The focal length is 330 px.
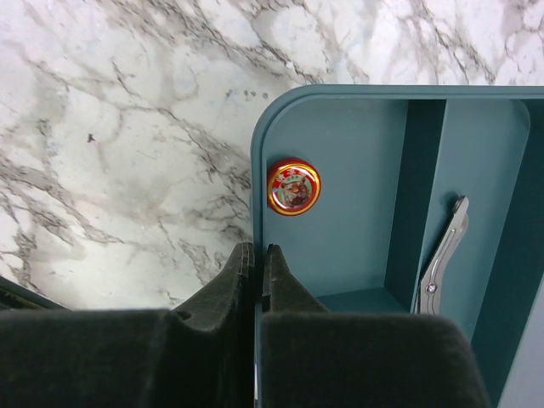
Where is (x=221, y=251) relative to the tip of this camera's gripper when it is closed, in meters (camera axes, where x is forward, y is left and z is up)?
(0.203, 0.050, -0.028)

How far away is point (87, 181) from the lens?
28.0cm

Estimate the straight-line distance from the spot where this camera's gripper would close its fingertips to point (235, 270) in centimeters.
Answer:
4.4

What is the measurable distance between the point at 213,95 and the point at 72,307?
237 millimetres

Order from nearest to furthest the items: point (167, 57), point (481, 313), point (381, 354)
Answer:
point (381, 354), point (481, 313), point (167, 57)

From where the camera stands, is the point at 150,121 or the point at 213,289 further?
the point at 150,121

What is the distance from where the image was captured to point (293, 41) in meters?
0.308

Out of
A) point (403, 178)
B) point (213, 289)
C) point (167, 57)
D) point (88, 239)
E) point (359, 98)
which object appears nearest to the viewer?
point (213, 289)

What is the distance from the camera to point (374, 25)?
0.333 metres

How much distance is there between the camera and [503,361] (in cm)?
20.7

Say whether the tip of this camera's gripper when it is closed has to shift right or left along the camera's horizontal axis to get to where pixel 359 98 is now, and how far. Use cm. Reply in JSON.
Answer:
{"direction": "right", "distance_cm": 3.6}

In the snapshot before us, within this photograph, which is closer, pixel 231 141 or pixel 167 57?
pixel 167 57

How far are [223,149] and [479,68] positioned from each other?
0.337 metres

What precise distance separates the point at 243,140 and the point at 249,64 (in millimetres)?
69

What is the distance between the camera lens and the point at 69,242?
29.1 cm

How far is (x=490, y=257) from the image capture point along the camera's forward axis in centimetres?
20.6

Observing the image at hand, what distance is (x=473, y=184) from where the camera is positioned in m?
0.184

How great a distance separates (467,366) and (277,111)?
9.6cm

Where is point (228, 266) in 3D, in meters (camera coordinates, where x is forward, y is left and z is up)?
(0.111, 0.015, -0.020)

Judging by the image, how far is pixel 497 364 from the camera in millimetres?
211

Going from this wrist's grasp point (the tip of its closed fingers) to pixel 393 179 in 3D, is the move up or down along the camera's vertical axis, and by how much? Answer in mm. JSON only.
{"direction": "up", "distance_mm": 34}

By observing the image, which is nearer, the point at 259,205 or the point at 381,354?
the point at 381,354

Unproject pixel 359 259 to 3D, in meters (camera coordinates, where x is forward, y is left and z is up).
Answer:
(0.190, -0.048, -0.030)

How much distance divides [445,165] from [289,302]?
0.134m

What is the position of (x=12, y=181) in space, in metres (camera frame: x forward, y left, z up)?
(0.259, 0.206, 0.020)

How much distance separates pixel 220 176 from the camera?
32.4 centimetres

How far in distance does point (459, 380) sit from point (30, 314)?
0.137ft
